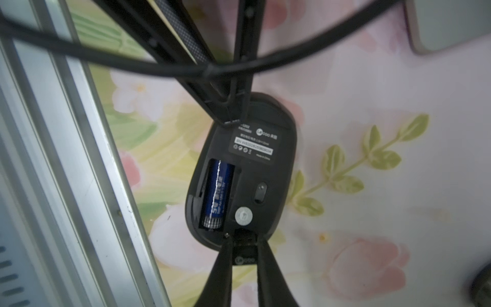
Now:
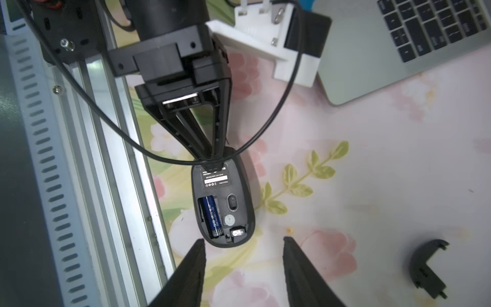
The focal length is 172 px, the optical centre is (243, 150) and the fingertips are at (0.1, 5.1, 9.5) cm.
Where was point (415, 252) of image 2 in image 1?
[481, 271]
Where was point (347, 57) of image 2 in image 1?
out of view
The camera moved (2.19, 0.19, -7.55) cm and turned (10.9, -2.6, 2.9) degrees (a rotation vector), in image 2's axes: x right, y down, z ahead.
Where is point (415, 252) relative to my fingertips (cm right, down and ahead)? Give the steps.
Same point in image 1: (481, 271)
Lens distortion: small
With the camera's turn undone = (481, 271) rotated by (-10.9, 2.6, -2.9) degrees = (561, 324)
Shift in x = 561 - 415 = 146 px
Pixels from centre = 561 - 243 = 318 px
Depth = (focal length · move right - pixels from centre · move ahead) / shift = (172 · 2.19 - 318 · (-7.55)) / 146 = (376.68 - (-2400.9)) / 146 = 2777.58 / 146 = 19.0 cm
Right of the camera ≈ 19.1 cm
Down from the camera ≈ 10.6 cm
From the fingertips = (right, down, depth) - fingertips = (19.1, 10.6, 19.0) - (0.1, 5.1, 9.5) = (19.0, 5.5, 9.5) cm
Is that point where the fingertips would close? no
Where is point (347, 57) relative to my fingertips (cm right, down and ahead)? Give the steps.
Same point in image 1: out of view, so can't triangulate
Estimated depth ≈ 19.8 cm
Right of the camera ≈ 12.0 cm
Down from the camera ≈ -9.9 cm
From the fingertips = (right, down, depth) - fingertips = (12.0, -9.9, 19.8) - (0.1, 5.1, 9.5) = (11.9, -15.0, 10.3) cm
Is that point where the fingertips would close? no
